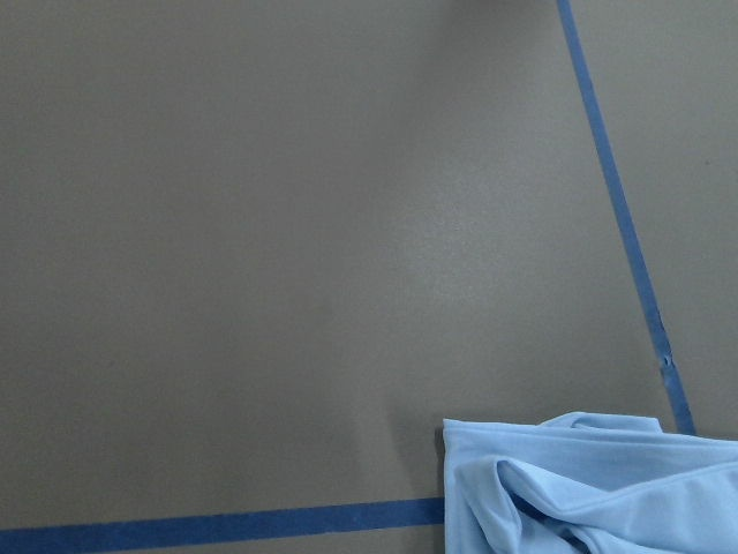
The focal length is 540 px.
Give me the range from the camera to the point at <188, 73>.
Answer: 28.6 centimetres
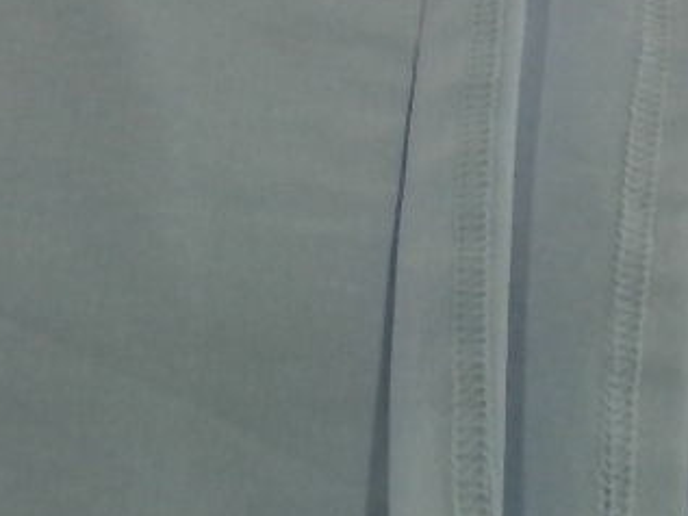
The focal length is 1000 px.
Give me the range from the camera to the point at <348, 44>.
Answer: 24.8 centimetres
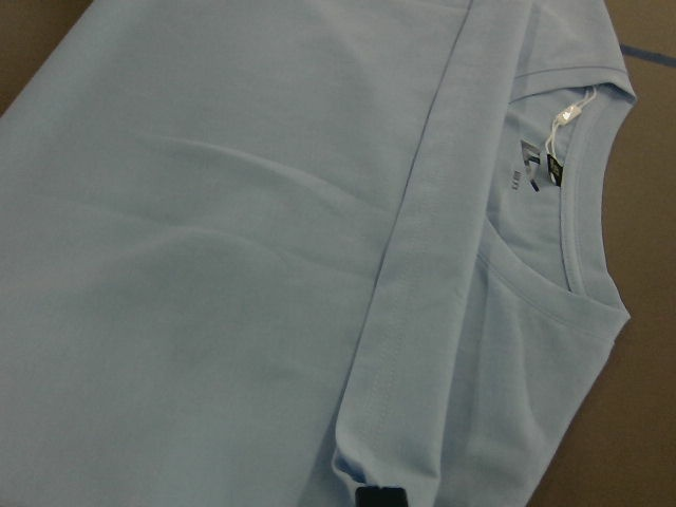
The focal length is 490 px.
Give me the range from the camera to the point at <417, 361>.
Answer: 23.6 centimetres
